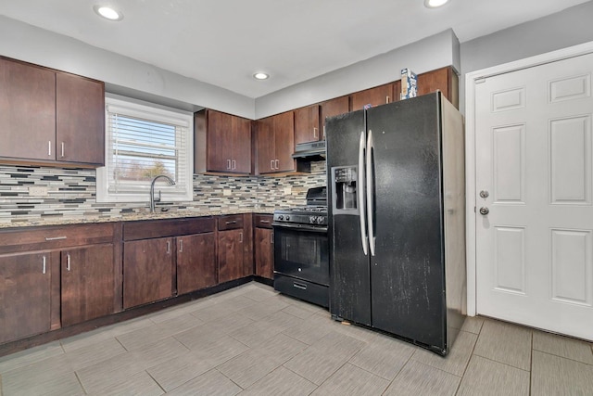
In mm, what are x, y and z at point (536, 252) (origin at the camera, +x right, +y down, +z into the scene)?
(1894, 432, 2291)

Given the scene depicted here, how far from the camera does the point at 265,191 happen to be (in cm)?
437

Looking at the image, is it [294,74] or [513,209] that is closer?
[513,209]

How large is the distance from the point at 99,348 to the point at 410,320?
226cm

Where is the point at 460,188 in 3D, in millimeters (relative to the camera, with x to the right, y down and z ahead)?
(1361, -77, 2412)

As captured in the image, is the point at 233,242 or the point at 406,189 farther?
the point at 233,242

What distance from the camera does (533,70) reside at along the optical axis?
229 cm

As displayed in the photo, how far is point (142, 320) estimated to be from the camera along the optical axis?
8.53 ft

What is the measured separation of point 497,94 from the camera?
2.45m

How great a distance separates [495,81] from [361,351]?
244cm

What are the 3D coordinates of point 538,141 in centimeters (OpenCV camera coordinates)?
(189, -44, 227)

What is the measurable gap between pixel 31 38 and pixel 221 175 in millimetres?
2215

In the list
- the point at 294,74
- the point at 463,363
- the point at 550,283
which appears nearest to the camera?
the point at 463,363

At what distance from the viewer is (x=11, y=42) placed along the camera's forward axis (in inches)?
88.0

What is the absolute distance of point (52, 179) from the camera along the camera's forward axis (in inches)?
105

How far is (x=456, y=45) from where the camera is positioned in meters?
2.54

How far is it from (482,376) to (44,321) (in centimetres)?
300

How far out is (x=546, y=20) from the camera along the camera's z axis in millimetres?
2246

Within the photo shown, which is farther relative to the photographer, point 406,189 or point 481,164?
point 481,164

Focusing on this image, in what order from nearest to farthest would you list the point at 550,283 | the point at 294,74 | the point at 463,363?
the point at 463,363, the point at 550,283, the point at 294,74

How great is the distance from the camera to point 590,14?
6.83 feet

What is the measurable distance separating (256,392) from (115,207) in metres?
2.41

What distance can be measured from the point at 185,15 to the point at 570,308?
364 cm
